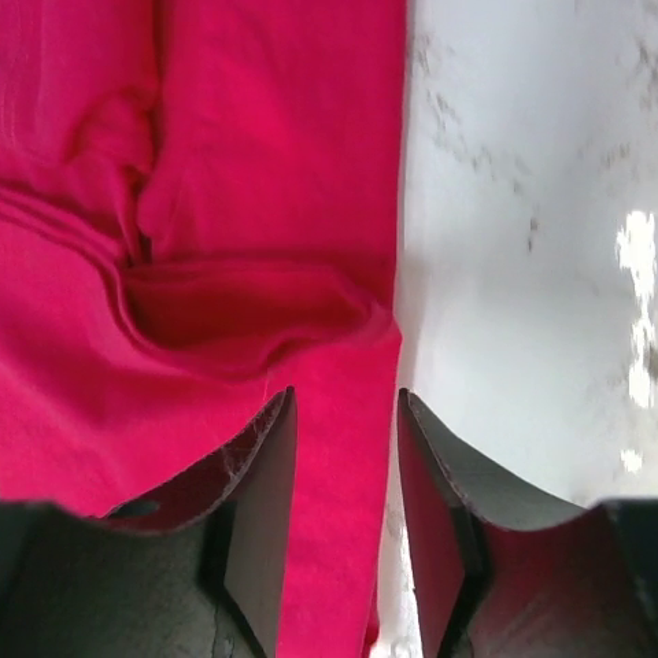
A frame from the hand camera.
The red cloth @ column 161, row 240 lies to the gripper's left.
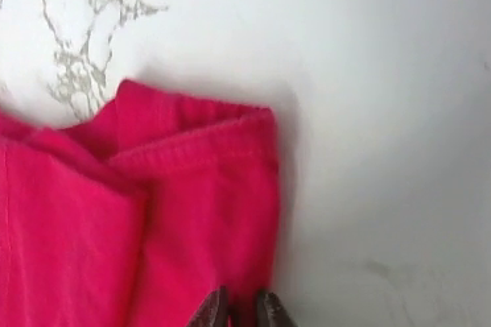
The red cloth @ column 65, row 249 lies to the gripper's left.
